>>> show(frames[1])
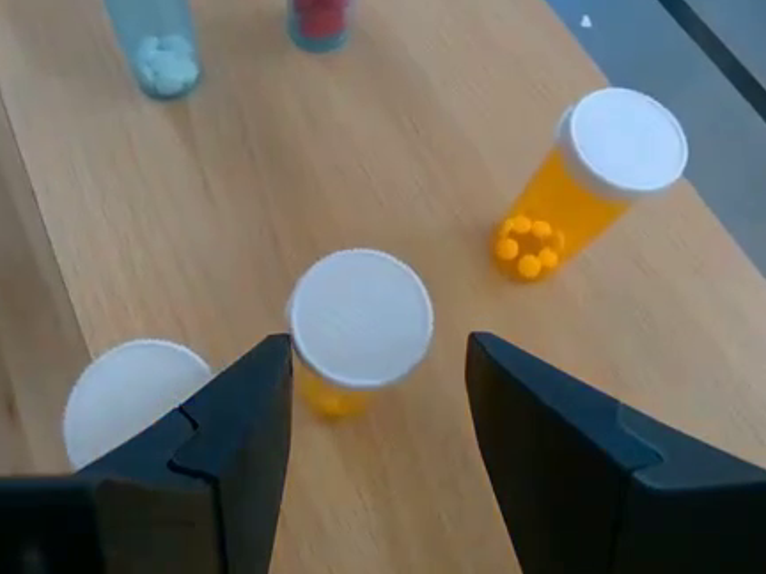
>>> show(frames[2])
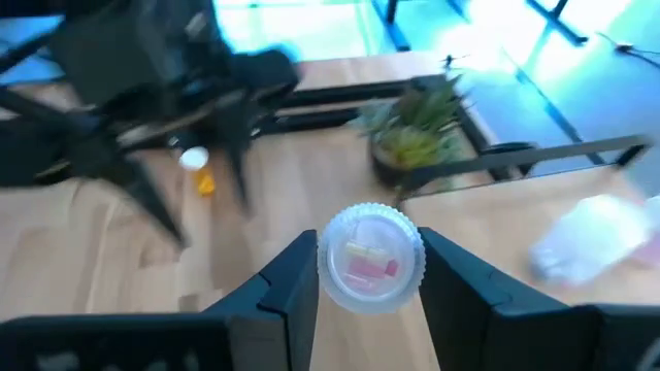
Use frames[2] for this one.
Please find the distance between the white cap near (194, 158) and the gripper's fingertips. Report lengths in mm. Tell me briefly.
From the fingertips, the distance to the white cap near (194, 158) comes to 337 mm.
